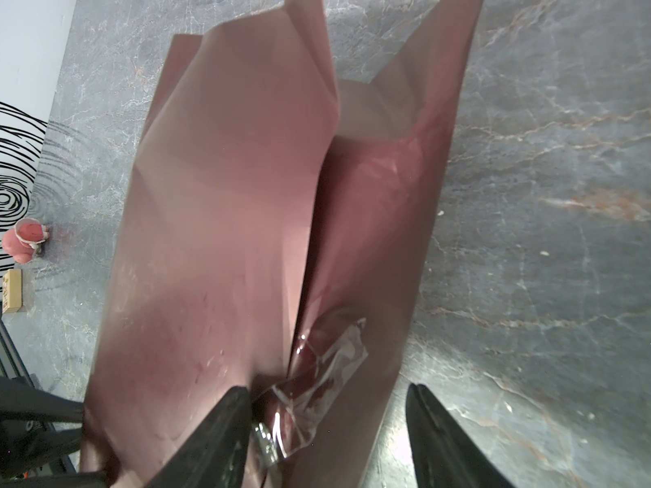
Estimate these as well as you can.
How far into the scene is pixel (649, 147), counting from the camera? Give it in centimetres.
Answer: 10.7 centimetres
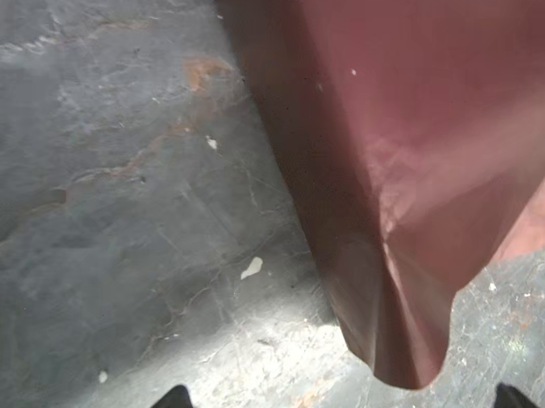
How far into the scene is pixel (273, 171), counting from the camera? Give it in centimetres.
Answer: 16.7 centimetres
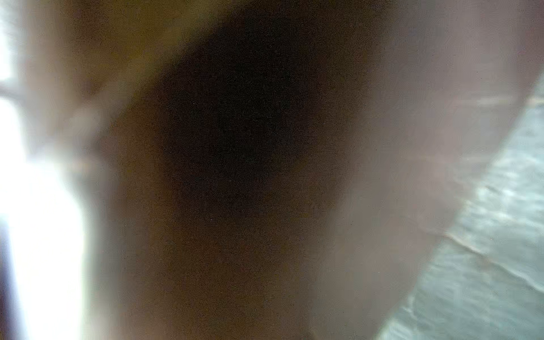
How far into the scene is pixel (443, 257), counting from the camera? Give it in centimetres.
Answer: 5.9 centimetres
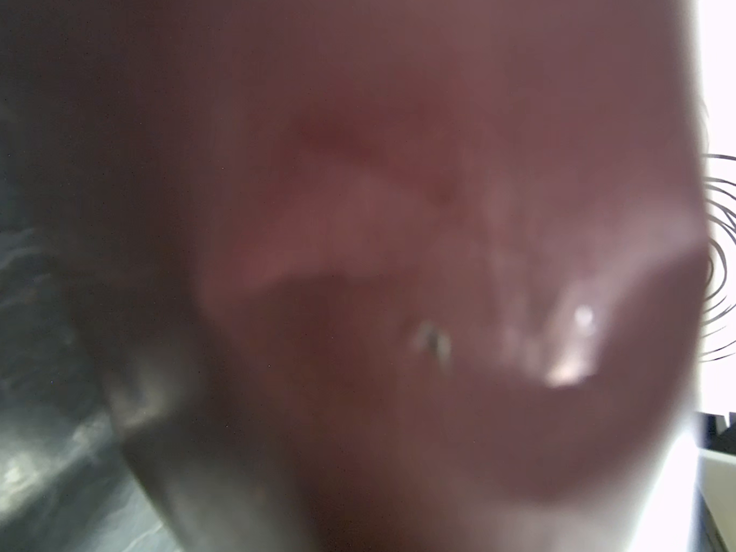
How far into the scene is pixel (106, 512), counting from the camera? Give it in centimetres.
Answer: 8.4 centimetres
